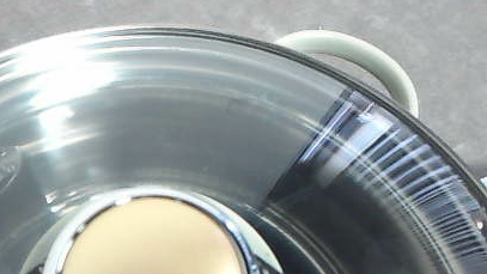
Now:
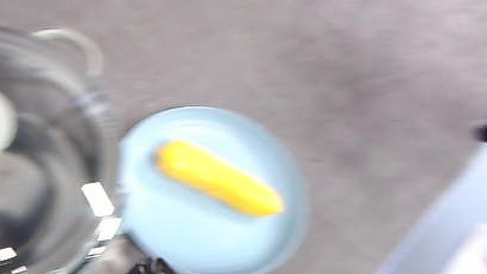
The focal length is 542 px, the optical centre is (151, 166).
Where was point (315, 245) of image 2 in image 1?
out of view
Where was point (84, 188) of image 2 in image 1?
out of view
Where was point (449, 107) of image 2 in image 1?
out of view
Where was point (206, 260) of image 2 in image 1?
out of view
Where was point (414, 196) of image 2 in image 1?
out of view
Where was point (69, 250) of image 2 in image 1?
out of view
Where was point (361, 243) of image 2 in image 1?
out of view
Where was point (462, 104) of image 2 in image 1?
out of view
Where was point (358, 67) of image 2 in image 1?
out of view
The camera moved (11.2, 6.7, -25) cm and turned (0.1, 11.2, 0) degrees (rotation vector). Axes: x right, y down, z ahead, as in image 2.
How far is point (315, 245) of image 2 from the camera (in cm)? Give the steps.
Match in image 1: out of view, so can't triangulate
Estimated depth ≈ 56.7 cm
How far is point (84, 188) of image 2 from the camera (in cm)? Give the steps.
Match in image 1: out of view, so can't triangulate
Estimated depth ≈ 49.8 cm
